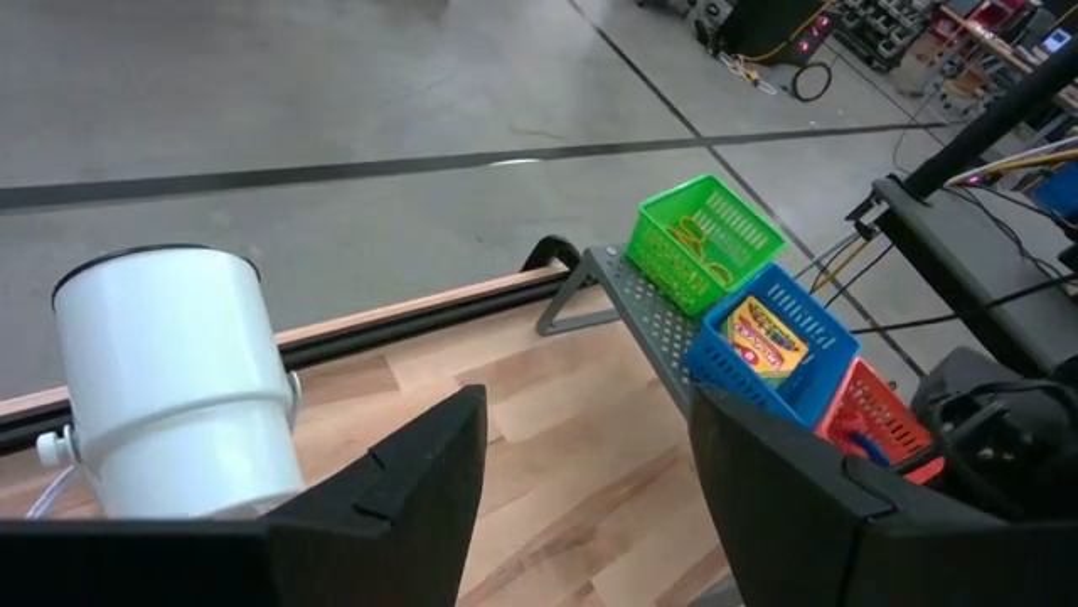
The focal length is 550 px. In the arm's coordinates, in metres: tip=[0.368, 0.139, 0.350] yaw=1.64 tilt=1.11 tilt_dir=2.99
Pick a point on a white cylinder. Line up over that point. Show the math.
White cylinder: at (169, 380)
Spot straight below the gripper: below the picture
Gap right in the picture ≈ -0.132 m
Gap up in the picture ≈ 0.095 m
Picture right, in the arm's axes = (cos(yaw), sin(yaw)) = (cos(1.64), sin(1.64)) = (-0.069, 0.998)
Picture up, in the arm's axes = (-sin(yaw), cos(yaw)) = (-0.998, -0.069)
Move = gap right * picture right + gap up * picture up = -0.132 * (-0.069, 0.998) + 0.095 * (-0.998, -0.069) = (-0.086, -0.138) m
Goal = tip + move = (0.368, 0.139) + (-0.086, -0.138) = (0.282, 0.001) m
Distance to move = sqrt((-0.086)^2 + (-0.138)^2) = 0.163 m
Lined up before the move (within 0.02 m)? 0.163 >= 0.02, so no
